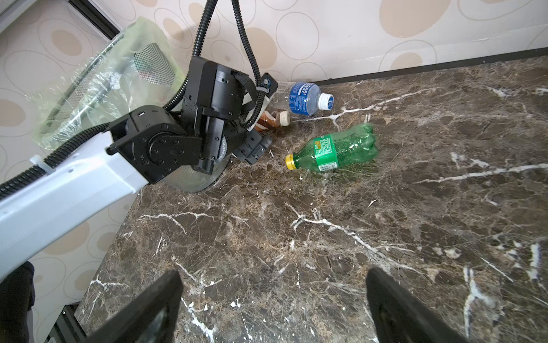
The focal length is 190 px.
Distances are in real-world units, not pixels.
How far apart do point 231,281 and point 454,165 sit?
0.416 metres

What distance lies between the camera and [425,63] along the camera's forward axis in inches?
15.70

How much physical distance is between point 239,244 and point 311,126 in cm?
28.6

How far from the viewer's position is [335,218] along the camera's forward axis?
0.332 meters

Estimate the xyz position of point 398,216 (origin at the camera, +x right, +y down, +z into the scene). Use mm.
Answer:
(190, 67, 291)

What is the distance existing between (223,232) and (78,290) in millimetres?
558

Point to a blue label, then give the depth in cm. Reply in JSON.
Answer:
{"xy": [303, 96], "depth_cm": 40.8}

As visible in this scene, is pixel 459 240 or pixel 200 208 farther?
pixel 200 208

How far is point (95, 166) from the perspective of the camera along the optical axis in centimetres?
18.3

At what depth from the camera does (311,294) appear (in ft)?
0.982

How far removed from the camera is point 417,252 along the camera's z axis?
0.867 ft

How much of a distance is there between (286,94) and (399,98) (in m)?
0.230

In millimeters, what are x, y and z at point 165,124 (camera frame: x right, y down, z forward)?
(-115, -45, 203)

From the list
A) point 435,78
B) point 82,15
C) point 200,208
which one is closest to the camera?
point 435,78

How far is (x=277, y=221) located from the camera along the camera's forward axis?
0.377m

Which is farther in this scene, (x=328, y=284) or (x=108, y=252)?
(x=108, y=252)

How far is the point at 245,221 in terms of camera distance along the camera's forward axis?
1.347ft

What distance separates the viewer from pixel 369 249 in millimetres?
291
